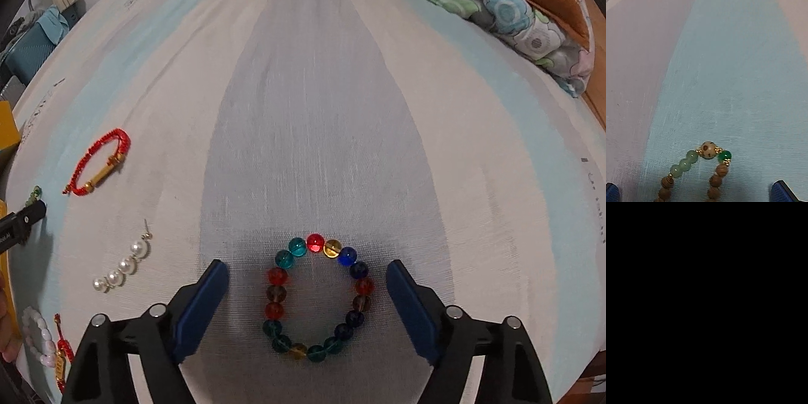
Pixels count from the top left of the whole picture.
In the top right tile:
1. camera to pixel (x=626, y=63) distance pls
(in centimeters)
18.0
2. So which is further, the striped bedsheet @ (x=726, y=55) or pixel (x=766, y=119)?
striped bedsheet @ (x=726, y=55)
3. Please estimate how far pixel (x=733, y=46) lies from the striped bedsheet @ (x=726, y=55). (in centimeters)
1.8
